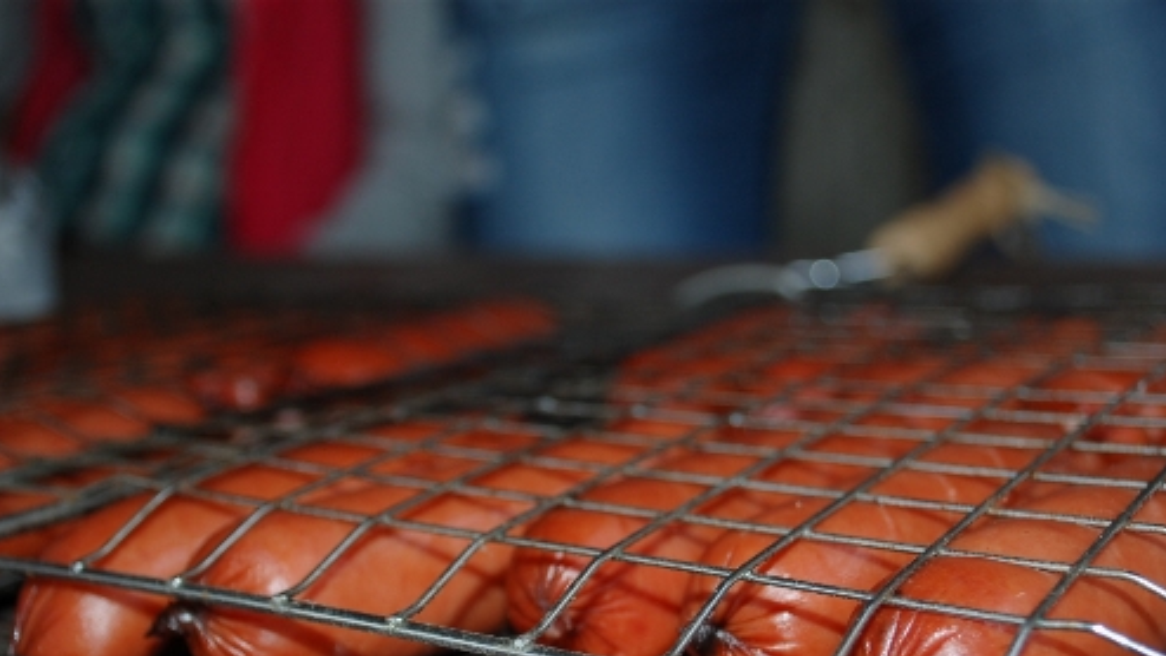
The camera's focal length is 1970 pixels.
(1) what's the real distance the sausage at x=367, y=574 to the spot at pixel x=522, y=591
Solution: 3.3 centimeters
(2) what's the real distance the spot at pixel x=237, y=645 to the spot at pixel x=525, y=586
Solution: 6.0 centimeters
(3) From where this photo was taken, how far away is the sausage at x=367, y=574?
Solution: 41.4 centimeters
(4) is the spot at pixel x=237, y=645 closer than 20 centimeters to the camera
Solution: no
